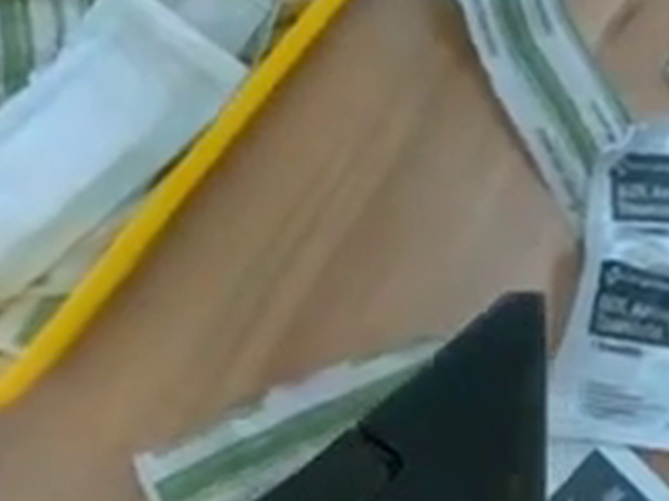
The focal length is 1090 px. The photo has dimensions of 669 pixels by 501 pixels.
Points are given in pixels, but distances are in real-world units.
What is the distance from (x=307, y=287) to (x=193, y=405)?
0.04m

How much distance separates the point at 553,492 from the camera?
269mm

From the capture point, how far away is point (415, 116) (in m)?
0.30

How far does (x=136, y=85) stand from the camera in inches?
10.31

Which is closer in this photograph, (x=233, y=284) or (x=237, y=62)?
(x=237, y=62)

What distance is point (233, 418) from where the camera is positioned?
273 mm

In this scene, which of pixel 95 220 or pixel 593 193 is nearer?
pixel 95 220

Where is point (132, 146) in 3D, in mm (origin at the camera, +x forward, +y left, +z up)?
(260, 44, 24)

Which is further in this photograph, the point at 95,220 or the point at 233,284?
the point at 233,284

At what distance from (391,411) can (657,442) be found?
21.1cm

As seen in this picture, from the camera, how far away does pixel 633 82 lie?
0.30 meters

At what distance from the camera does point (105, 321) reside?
280 mm

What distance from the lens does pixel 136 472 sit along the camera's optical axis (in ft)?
0.89

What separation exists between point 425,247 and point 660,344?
6.7 centimetres

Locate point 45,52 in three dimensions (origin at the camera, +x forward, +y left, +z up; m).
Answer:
(0.265, 0.065, 0.046)

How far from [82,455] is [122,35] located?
0.10 meters

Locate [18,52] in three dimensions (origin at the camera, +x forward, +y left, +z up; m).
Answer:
(0.264, 0.070, 0.046)

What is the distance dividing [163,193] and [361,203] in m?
0.07

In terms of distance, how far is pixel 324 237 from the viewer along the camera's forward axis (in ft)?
0.94

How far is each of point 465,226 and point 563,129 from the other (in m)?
0.04

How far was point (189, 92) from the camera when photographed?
263mm
